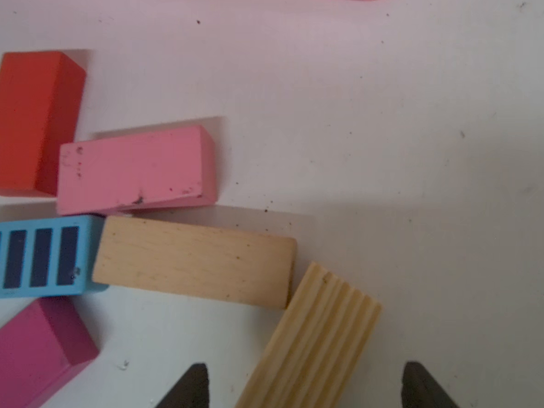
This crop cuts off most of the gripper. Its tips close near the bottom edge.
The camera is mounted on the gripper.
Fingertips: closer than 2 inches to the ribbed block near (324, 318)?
yes
